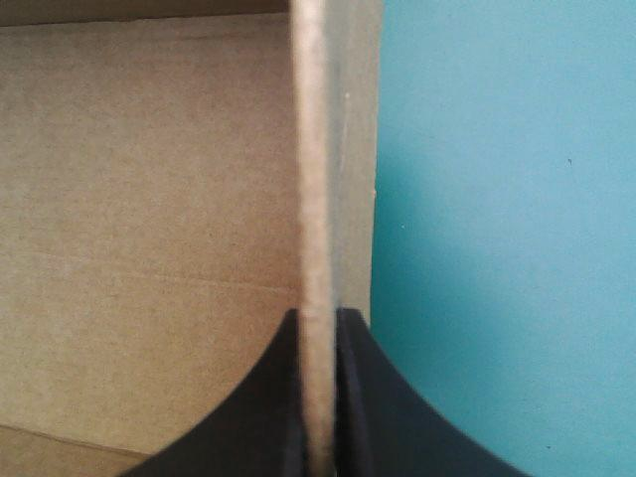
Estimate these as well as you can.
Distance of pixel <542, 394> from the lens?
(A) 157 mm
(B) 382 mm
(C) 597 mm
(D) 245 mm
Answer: (D)
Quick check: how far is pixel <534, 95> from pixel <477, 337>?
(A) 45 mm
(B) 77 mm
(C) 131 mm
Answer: (C)
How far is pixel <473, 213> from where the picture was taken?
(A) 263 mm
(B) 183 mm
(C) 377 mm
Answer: (A)
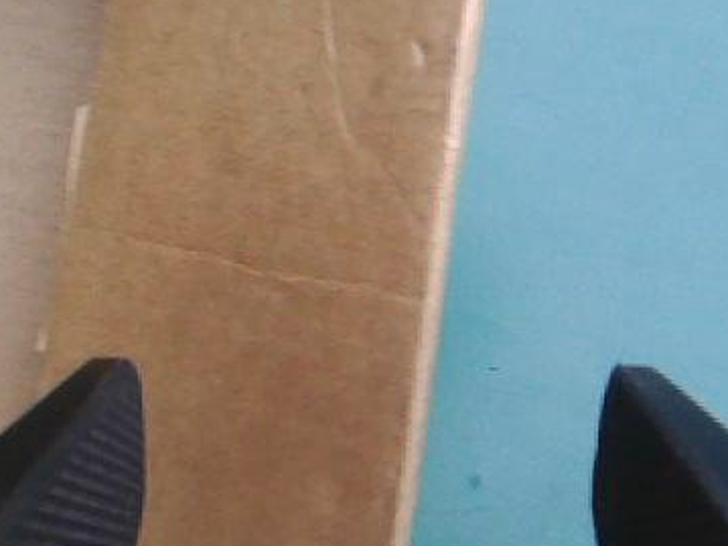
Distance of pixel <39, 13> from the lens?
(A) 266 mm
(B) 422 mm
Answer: (A)
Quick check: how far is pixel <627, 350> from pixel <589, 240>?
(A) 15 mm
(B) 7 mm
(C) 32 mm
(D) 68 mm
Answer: (C)
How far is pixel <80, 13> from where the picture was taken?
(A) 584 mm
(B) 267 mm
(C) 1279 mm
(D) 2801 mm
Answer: (B)
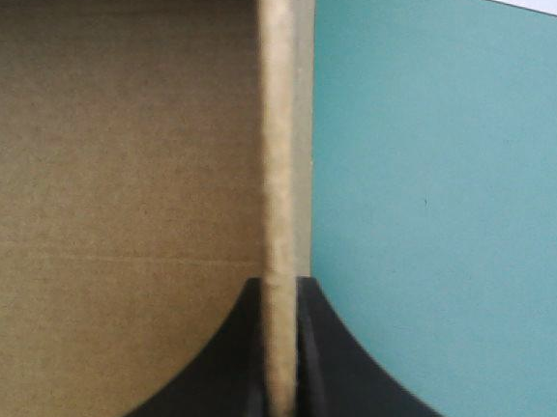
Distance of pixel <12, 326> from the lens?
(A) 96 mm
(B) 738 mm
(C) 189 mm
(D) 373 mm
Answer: (C)
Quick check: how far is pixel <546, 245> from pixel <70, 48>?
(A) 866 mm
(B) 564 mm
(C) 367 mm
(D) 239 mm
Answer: (C)
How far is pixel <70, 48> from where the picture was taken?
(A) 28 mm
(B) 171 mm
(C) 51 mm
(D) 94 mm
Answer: (B)
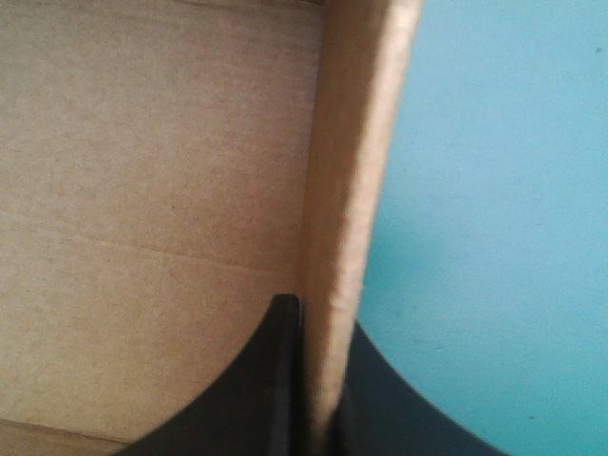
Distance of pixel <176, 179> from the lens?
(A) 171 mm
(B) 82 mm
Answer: (A)
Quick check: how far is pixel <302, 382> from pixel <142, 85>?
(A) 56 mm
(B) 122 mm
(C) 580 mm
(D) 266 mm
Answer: (B)
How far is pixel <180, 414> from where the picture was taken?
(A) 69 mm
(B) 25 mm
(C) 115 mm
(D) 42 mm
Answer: (A)
